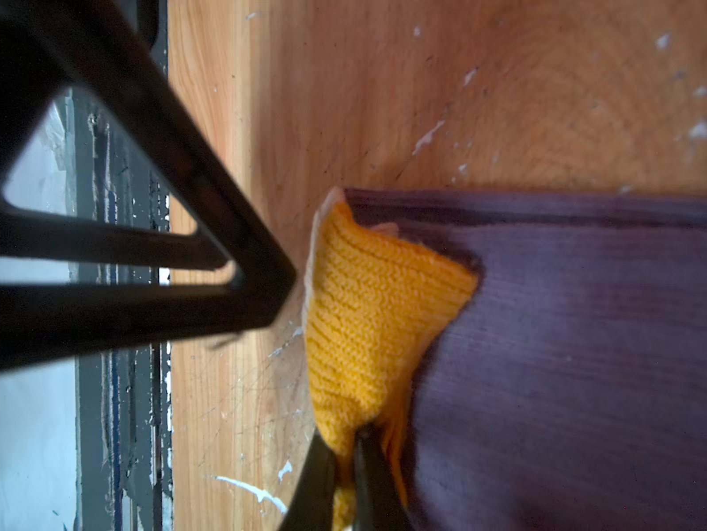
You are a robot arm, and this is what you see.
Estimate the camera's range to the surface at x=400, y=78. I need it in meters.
0.096 meters from the camera.
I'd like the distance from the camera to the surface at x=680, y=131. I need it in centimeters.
Around 6.7 centimeters.
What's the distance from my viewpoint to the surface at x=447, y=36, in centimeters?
I'd say 8.8 centimeters.
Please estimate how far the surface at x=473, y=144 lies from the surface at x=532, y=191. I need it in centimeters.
Roughly 2.0 centimeters.
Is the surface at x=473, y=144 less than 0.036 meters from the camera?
No.
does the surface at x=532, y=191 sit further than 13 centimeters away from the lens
No.
